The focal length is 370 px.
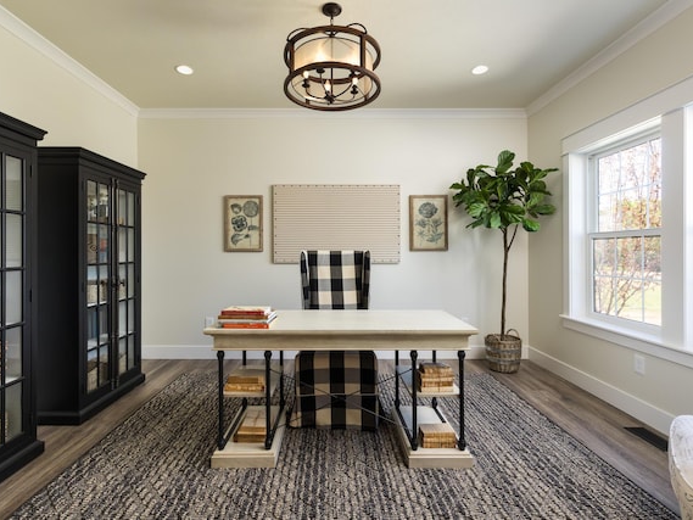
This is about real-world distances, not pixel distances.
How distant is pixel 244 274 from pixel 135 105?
2.07 metres

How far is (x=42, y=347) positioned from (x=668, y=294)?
413cm

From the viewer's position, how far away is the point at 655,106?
240 centimetres

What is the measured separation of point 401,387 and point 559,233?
2.05 meters

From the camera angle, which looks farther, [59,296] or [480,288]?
[480,288]

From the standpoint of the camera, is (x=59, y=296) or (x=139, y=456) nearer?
(x=139, y=456)

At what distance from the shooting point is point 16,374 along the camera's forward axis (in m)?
2.03

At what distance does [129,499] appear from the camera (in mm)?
1722

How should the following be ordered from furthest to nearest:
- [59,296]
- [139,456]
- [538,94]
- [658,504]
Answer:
[538,94] → [59,296] → [139,456] → [658,504]

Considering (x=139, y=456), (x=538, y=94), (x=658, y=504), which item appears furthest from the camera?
(x=538, y=94)

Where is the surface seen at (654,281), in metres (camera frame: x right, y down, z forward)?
(2.16, 0.15, 2.61)

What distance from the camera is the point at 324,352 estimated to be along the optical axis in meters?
2.38

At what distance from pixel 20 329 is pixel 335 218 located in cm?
267

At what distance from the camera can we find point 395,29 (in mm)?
2547

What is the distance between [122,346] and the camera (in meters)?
3.04

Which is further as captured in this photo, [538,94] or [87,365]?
[538,94]

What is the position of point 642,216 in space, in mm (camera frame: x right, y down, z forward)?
(2170, -321, 2733)

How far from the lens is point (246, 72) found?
3.13 meters

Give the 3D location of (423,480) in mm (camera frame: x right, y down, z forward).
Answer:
(384, 1104, 1861)

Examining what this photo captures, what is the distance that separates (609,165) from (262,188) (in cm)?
319

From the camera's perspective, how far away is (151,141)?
395cm

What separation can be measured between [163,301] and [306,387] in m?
2.36

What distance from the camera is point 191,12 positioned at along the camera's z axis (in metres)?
2.36
